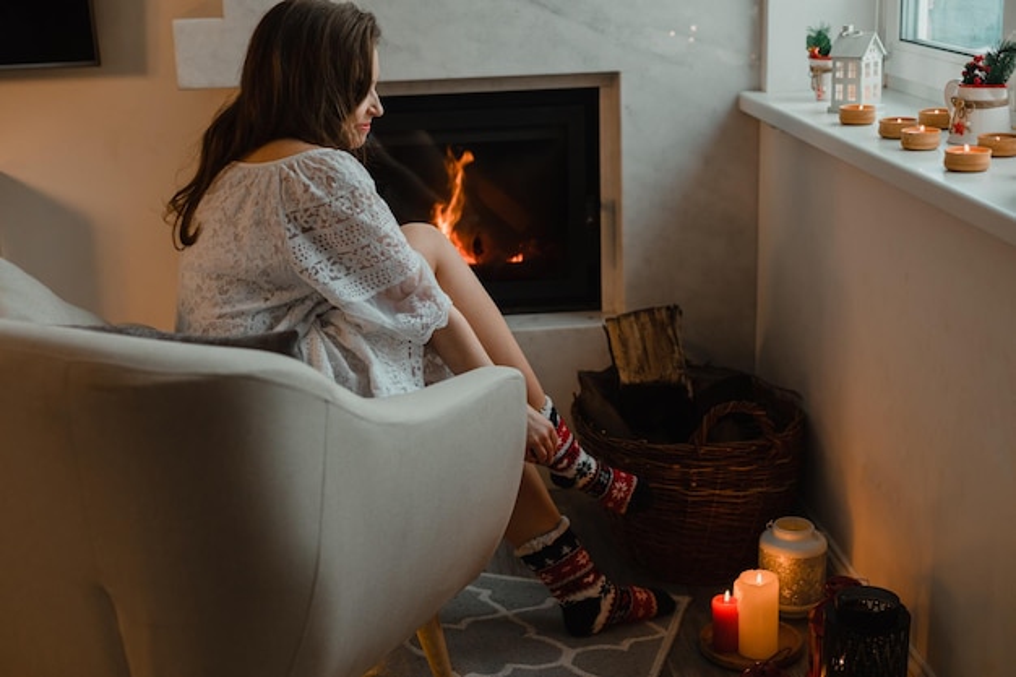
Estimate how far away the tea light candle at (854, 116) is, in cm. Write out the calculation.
Opposite edges: (838, 114), (876, 114)
Real span ≈ 6.7 cm
Apparent span = 876 - 838 = 38 px
Focal length ≈ 1390 px
Depth = focal length · real span / apparent span = 1390 · 6.7 / 38 = 245.1 cm
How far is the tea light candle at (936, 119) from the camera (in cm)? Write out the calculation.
Opposite edges: (917, 118), (950, 118)
Real span ≈ 5.7 cm
Apparent span = 950 - 917 = 33 px
Depth = focal length · real span / apparent span = 1390 · 5.7 / 33 = 240.1 cm
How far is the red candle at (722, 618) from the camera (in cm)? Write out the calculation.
Opposite edges: (724, 590), (726, 654)
Real span ≈ 10.7 cm
Apparent span = √((726 - 724)² + (654 - 590)²) = 64 px
Depth = focal length · real span / apparent span = 1390 · 10.7 / 64 = 232.4 cm
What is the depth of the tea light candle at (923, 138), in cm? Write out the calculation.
Opposite edges: (900, 137), (941, 139)
Real span ≈ 6.5 cm
Apparent span = √((941 - 900)² + (139 - 137)²) = 41 px
Depth = focal length · real span / apparent span = 1390 · 6.5 / 41 = 220.4 cm
